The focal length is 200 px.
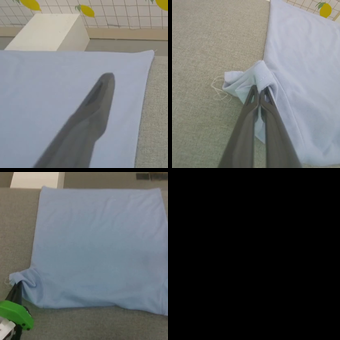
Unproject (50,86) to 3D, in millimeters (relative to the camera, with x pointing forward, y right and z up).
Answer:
(354, -50, -3)

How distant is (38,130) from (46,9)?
74.7cm

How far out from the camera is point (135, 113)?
0.889 feet

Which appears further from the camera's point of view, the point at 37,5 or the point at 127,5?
the point at 37,5

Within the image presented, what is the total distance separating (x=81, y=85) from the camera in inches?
13.20

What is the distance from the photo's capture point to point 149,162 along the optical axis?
22.7 centimetres

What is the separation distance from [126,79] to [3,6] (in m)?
0.886

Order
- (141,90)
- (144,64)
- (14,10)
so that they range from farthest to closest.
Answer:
(14,10), (144,64), (141,90)

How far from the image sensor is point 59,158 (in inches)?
2.88

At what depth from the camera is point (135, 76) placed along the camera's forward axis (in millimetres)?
316

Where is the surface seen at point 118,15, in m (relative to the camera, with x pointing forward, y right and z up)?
(0.817, 0.137, 0.282)

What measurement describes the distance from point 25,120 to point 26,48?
0.559 metres

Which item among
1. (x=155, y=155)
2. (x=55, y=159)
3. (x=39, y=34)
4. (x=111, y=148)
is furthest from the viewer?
(x=39, y=34)

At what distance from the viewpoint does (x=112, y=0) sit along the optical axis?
2.523ft

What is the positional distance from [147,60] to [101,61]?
0.273 ft

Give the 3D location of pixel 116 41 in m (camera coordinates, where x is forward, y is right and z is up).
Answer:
(0.934, 0.149, 0.197)

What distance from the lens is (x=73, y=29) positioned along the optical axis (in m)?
0.858

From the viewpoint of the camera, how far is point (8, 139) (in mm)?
310

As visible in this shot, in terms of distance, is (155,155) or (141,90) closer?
(155,155)

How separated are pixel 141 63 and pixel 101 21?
0.594 meters

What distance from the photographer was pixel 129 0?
741mm

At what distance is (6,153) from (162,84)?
8.75 inches

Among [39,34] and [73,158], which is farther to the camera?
[39,34]
